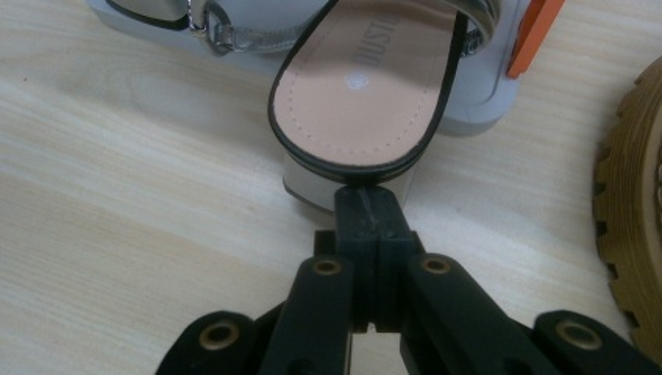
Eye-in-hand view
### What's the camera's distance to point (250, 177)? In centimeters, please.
16.5 centimetres

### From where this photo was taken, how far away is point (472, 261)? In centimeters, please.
15.0 centimetres

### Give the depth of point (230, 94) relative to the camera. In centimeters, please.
17.8 centimetres

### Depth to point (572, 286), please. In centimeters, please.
14.6 centimetres

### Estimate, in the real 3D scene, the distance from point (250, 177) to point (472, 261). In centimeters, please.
10.9 centimetres

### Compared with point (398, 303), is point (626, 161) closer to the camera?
No

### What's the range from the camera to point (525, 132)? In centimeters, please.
16.7 centimetres

